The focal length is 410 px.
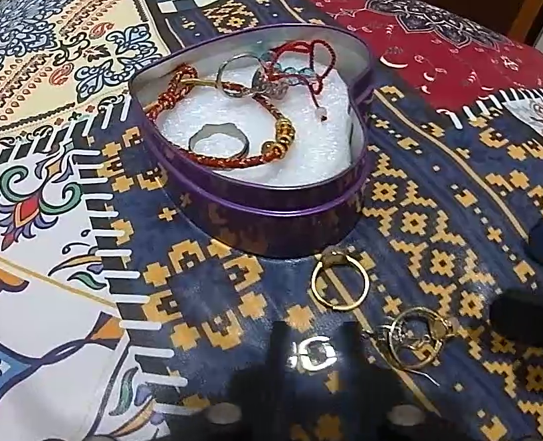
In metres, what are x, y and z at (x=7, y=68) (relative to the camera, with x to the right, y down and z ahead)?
(-0.159, -0.090, 0.195)

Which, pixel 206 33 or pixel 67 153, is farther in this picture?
pixel 206 33

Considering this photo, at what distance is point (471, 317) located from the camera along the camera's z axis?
123 mm

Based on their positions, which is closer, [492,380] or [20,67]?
[492,380]

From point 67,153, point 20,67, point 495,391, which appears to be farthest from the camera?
point 20,67

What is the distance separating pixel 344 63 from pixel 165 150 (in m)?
0.081

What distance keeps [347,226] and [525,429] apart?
91mm

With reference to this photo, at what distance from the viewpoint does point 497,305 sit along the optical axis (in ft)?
0.353

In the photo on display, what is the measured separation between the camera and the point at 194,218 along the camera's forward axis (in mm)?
146

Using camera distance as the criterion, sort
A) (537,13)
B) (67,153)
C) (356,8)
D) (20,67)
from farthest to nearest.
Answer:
(537,13)
(356,8)
(20,67)
(67,153)

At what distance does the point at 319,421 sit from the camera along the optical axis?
0.348ft

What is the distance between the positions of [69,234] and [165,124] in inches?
2.20

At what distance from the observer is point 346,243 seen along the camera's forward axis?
14.1 centimetres

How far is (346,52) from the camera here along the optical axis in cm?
16.2

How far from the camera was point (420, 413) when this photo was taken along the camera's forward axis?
7.5 cm

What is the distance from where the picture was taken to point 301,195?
118 millimetres

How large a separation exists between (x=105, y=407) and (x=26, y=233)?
81 millimetres

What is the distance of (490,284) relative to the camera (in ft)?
0.420

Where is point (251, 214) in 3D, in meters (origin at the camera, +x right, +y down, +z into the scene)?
(-0.006, -0.002, 0.125)

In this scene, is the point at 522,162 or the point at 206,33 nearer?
the point at 522,162

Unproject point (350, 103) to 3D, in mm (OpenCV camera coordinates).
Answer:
(26, -40, 135)

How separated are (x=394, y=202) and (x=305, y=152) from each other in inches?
1.59

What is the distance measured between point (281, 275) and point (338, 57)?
0.094 m
